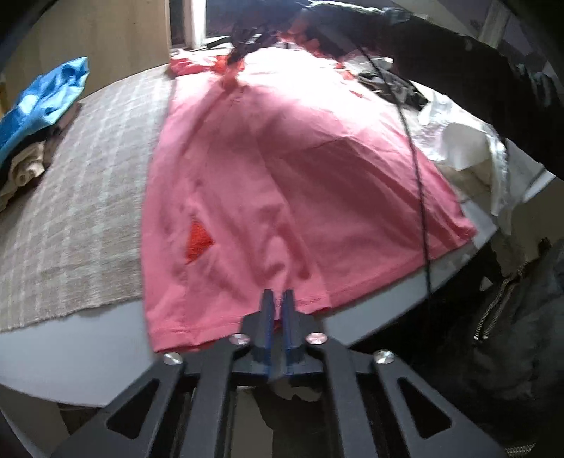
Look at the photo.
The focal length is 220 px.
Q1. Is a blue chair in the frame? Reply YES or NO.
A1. NO.

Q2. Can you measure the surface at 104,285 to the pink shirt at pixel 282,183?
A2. Around 18.1 centimeters.

